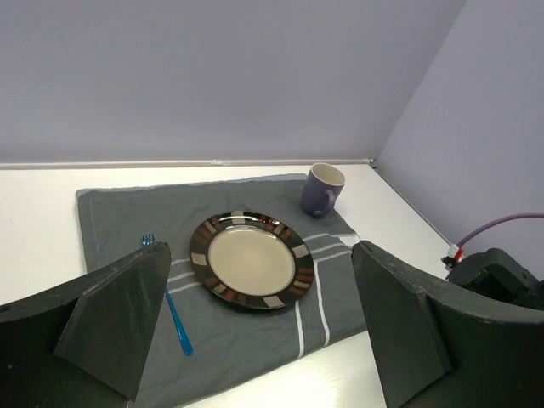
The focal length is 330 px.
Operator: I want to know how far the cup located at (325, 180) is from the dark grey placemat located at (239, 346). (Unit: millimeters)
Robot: 406 mm
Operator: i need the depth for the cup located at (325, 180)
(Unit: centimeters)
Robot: 74 cm
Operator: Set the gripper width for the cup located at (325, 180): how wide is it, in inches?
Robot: 3 in
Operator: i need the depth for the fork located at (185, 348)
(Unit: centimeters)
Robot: 44 cm
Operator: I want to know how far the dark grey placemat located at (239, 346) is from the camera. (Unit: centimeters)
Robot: 47 cm
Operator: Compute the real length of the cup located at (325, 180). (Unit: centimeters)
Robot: 12 cm
